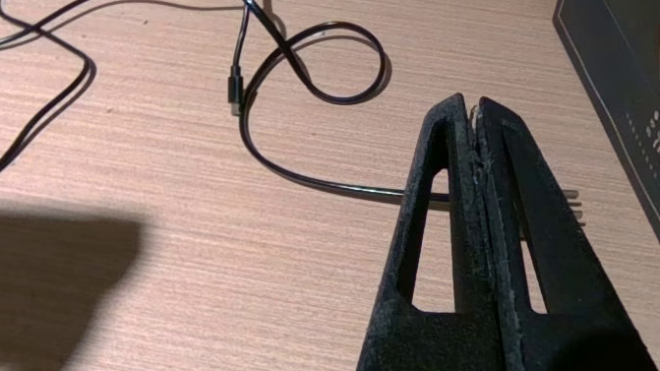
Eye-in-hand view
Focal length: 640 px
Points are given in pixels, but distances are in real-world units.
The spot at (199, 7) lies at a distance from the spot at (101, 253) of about 203 mm.
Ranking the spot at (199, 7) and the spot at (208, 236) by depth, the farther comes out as the spot at (199, 7).
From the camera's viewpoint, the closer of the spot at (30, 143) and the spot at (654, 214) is the spot at (654, 214).
